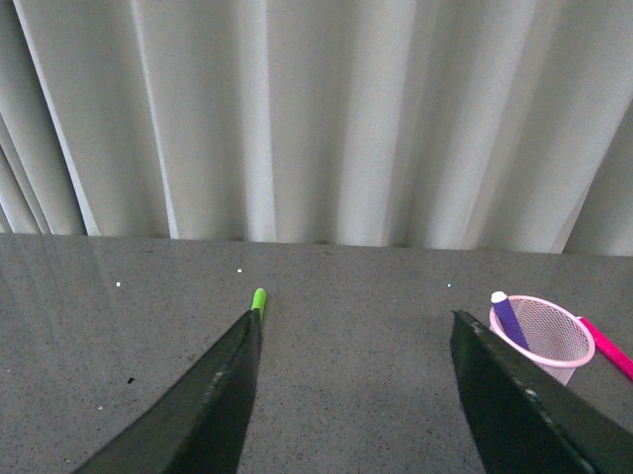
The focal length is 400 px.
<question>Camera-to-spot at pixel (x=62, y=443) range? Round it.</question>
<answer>Its depth is about 35 cm.</answer>
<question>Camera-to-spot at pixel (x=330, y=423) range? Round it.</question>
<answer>Its depth is about 38 cm.</answer>
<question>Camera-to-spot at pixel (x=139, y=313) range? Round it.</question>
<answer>Its depth is about 49 cm.</answer>
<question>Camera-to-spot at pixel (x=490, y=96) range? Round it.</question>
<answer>Its depth is about 53 cm.</answer>
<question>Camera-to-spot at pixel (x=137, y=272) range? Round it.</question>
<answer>Its depth is about 57 cm.</answer>
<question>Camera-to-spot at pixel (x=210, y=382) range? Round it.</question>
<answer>Its depth is about 7 cm.</answer>
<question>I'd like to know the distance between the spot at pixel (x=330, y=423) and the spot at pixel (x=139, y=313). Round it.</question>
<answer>Around 28 cm, point to point.</answer>
